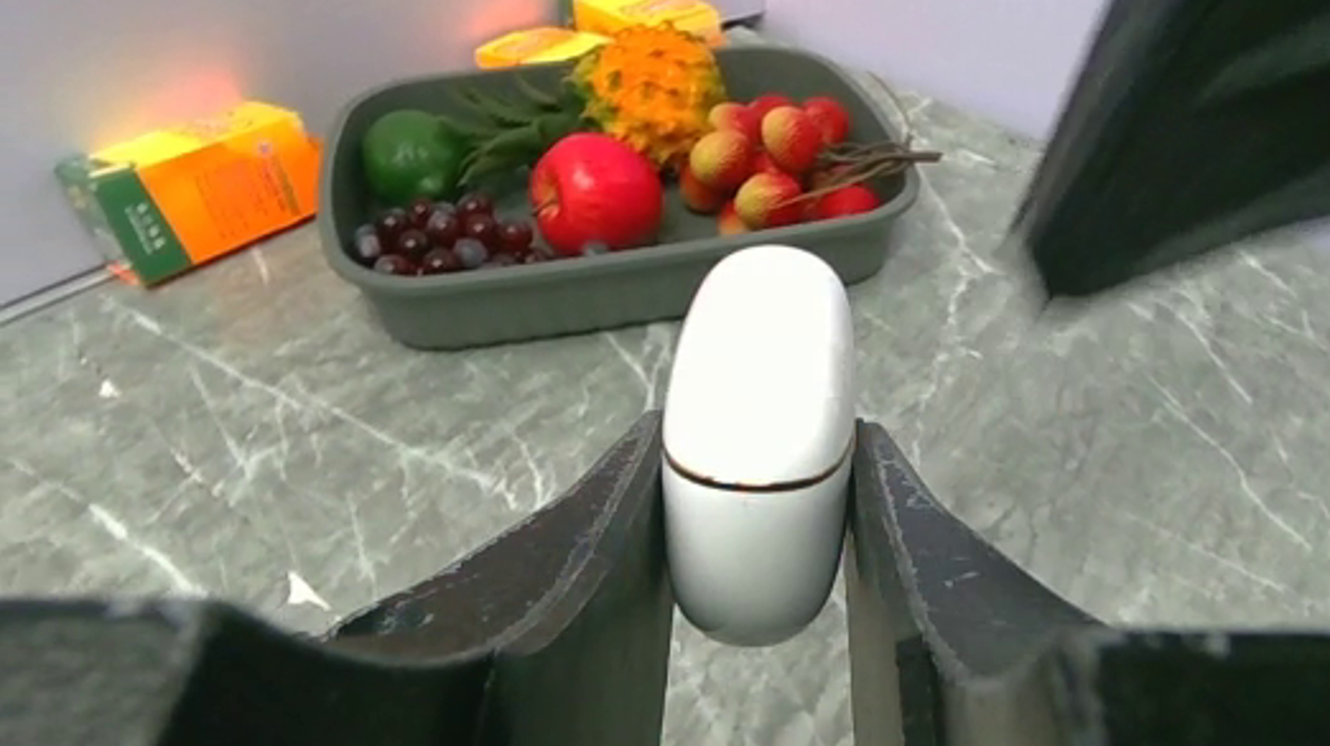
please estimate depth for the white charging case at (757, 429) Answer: The z-distance from the camera to the white charging case at (757, 429) is 4.4 inches.
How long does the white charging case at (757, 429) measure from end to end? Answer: From one end to the other, the white charging case at (757, 429) is roughly 2.1 inches.
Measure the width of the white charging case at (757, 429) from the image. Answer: For the white charging case at (757, 429), the width is 0.9 inches.
